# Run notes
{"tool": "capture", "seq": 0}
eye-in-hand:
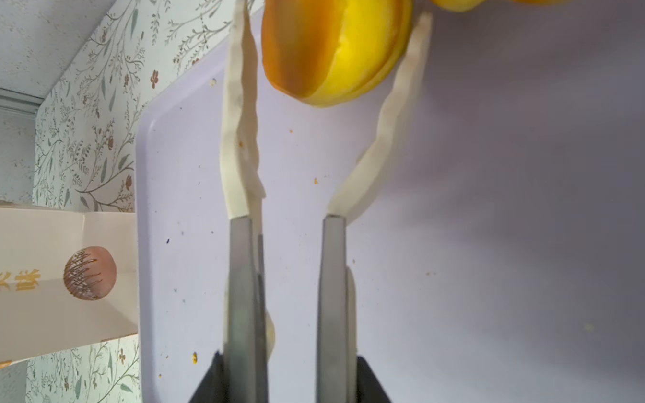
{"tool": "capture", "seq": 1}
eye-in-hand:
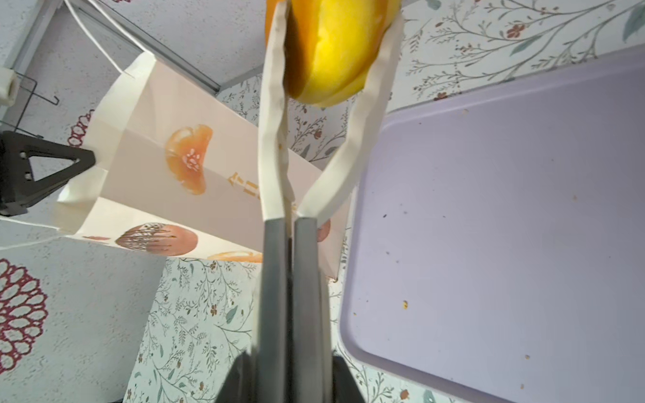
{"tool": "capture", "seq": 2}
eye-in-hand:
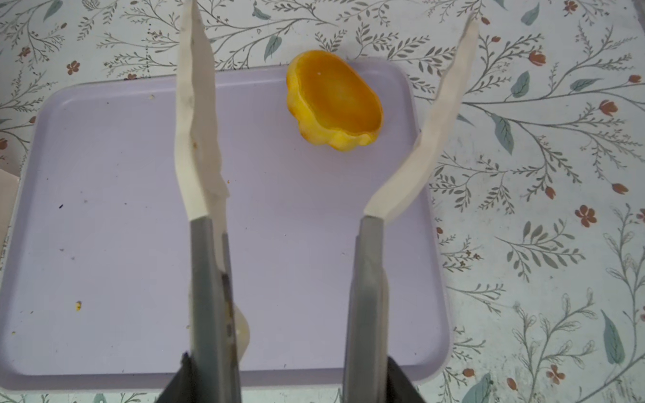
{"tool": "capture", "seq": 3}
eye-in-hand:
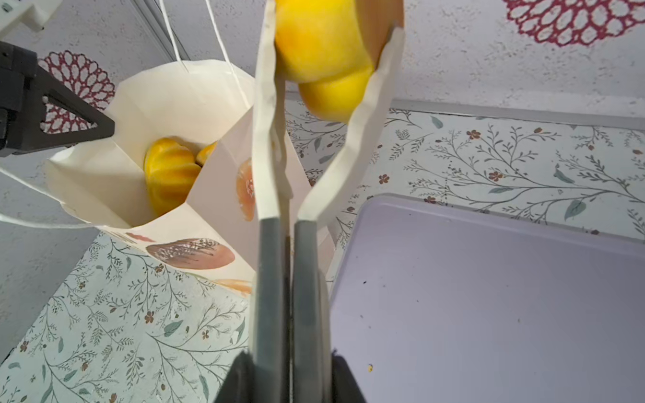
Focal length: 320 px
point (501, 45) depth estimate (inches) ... 18.9
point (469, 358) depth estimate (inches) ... 14.2
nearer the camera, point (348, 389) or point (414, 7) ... point (348, 389)
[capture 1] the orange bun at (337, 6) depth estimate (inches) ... 4.0
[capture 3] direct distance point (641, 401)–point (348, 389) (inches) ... 15.0
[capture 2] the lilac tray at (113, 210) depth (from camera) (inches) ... 11.4
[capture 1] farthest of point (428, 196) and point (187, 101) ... point (428, 196)
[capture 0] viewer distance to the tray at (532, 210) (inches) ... 4.9
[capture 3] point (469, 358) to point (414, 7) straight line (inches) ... 17.3
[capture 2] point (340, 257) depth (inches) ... 11.0
